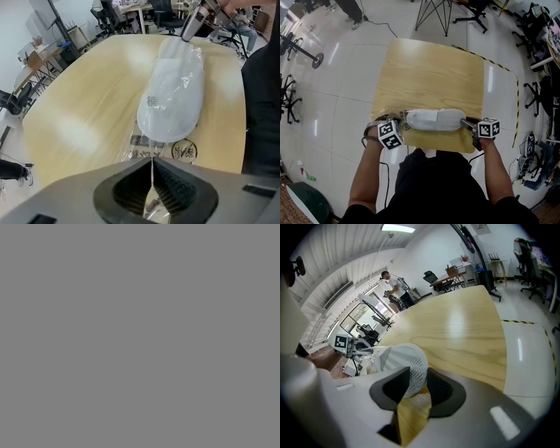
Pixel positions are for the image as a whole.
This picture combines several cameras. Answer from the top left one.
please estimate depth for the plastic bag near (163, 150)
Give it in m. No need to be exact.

Close to 0.14 m.

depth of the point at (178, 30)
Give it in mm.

About 2166 mm from the camera.

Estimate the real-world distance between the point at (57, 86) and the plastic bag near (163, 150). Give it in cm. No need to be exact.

They're about 41 cm apart.

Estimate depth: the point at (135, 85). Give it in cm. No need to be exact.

23 cm from the camera.

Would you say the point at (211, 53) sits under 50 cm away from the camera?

yep

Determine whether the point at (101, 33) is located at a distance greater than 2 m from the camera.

yep

